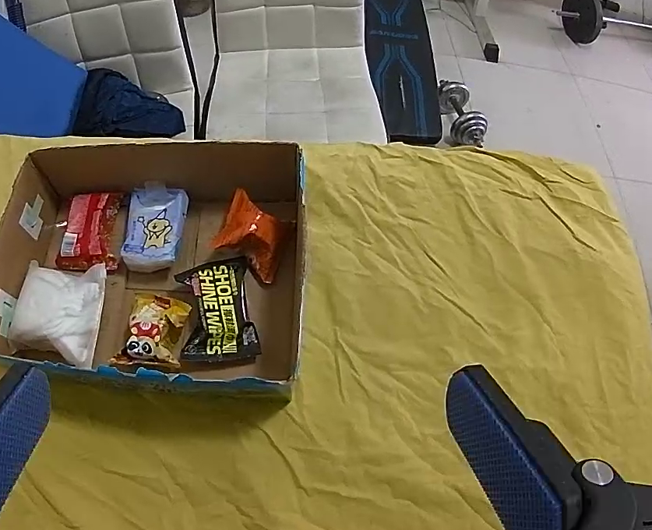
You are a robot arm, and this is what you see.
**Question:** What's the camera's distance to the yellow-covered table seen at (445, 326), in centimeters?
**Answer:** The camera is 54.6 cm from the yellow-covered table seen at (445, 326).

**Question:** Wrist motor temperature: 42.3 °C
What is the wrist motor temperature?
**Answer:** 42.3 °C

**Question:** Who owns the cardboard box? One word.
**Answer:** Unknown

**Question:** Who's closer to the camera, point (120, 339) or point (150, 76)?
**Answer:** Point (120, 339) is closest.

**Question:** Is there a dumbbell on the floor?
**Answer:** Yes, there is.

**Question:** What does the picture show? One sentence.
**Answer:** An open cardboard box of small packaged items sits on a yellow cloth between two blue-padded gripper fingers, with pale chairs and weights behind.

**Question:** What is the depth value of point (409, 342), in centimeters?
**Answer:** 53.5 cm from the camera.

